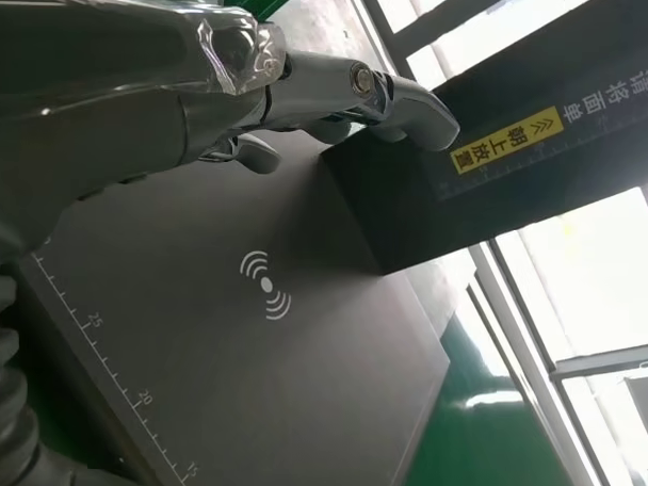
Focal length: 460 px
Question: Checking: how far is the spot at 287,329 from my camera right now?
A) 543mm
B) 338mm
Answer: B

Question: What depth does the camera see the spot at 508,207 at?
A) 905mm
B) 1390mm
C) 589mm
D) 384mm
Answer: D

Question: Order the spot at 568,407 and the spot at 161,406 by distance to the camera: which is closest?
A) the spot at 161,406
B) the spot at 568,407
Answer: A

